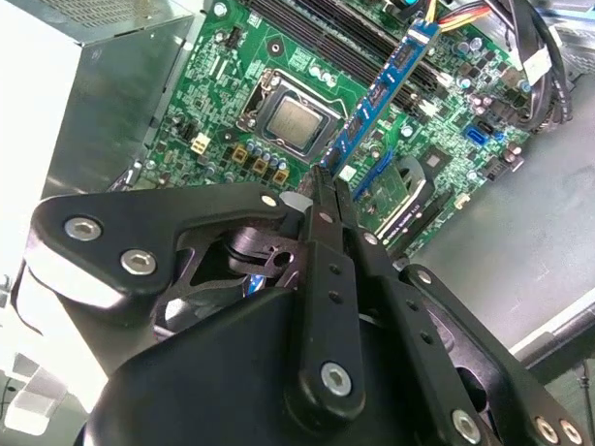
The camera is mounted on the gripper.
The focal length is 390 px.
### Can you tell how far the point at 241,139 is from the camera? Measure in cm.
about 30cm

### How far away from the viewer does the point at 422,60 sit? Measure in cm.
about 26cm

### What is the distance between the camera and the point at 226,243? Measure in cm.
about 11cm

